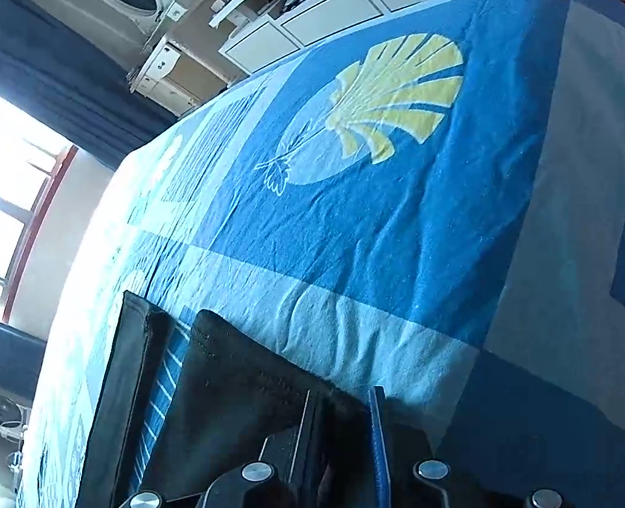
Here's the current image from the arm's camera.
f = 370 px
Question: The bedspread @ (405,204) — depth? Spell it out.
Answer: Fifteen centimetres.

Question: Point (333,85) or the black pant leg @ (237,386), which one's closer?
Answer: The black pant leg @ (237,386).

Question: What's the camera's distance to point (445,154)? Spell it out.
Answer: Fourteen centimetres.

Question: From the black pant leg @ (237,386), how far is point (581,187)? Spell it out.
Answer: Sixteen centimetres.

